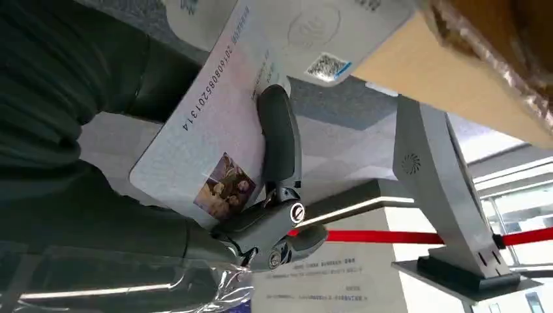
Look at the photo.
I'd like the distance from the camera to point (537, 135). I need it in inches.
16.6 inches
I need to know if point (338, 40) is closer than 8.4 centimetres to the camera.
nope
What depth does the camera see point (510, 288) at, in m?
0.959 metres
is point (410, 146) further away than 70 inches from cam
nope
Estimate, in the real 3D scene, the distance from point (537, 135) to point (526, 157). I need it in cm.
289.8 centimetres
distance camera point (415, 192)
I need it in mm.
1201 millimetres
